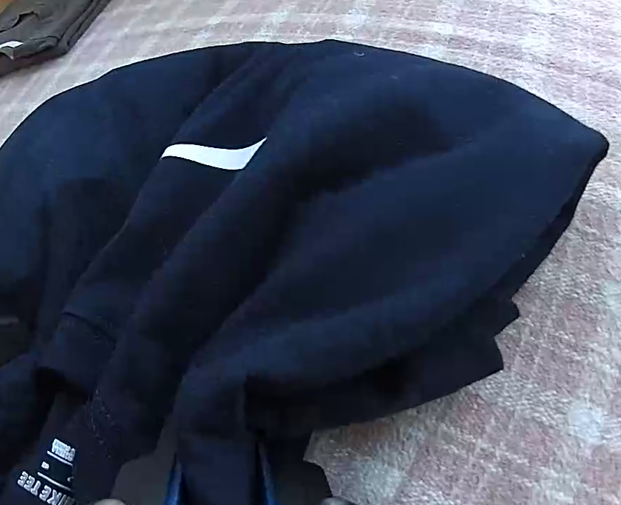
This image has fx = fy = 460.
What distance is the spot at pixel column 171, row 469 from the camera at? ~3.5 in
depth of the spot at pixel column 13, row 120 ~13.6 in
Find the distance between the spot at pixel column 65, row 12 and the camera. ~15.4 in
